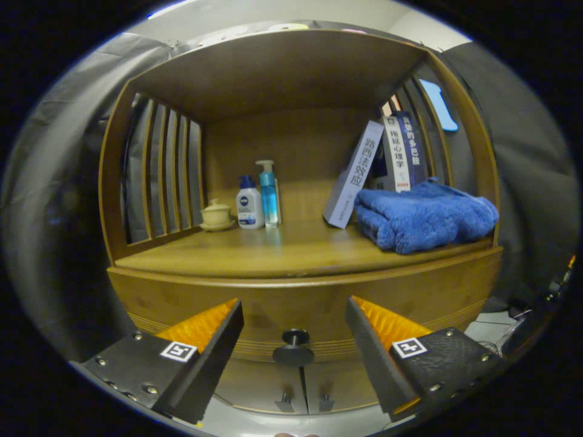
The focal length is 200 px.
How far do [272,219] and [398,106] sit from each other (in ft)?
1.490

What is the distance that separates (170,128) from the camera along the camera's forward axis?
0.358 meters

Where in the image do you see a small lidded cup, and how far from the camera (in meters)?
(216, 215), 0.434 meters

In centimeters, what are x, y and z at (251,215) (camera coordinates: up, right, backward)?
(0.9, -8.9, -43.8)

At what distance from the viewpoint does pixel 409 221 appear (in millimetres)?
171

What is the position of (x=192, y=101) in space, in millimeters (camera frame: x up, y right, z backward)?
(327, -239, -355)

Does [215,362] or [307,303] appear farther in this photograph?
[307,303]

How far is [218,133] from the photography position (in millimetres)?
517

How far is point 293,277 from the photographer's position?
18.0 centimetres

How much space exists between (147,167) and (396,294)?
441mm

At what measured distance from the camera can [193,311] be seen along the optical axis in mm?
178

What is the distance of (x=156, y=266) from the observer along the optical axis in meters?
0.201

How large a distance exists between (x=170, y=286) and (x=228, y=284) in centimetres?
7.5

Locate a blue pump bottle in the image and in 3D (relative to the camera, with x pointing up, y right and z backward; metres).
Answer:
(268, 193), at (0.067, -0.053, -0.454)

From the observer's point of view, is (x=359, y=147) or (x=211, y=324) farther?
(x=359, y=147)

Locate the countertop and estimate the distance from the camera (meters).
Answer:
[279,252], 0.247 meters

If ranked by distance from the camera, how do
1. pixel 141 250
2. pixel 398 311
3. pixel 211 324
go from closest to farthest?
pixel 211 324 → pixel 398 311 → pixel 141 250

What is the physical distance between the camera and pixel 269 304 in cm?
16.9

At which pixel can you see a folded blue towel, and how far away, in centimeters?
(424, 215), 16.7 centimeters

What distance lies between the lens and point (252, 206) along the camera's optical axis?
437 mm

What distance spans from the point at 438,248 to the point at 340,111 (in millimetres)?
506
